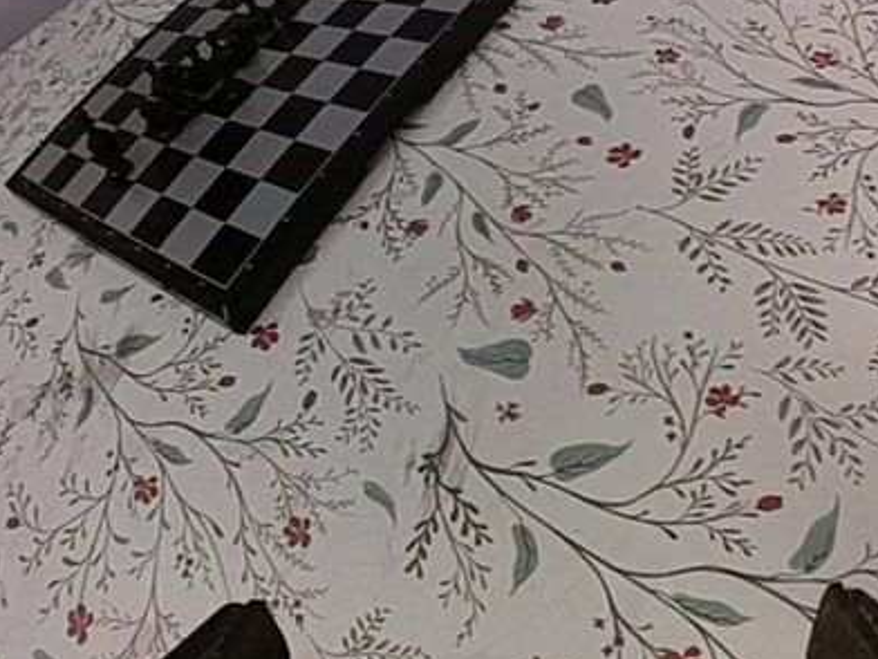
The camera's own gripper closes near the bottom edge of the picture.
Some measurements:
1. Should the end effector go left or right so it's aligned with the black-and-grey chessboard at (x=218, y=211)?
Left, no doubt.
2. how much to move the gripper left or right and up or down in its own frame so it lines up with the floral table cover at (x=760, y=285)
The gripper should go 9.9 centimetres right and 6.3 centimetres down.
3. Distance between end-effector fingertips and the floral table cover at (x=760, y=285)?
25.2 centimetres from the fingertips.
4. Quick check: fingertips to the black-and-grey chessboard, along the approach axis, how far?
Roughly 30.5 centimetres.
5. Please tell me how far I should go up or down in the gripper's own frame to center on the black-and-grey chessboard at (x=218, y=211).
Move 6.0 centimetres down.
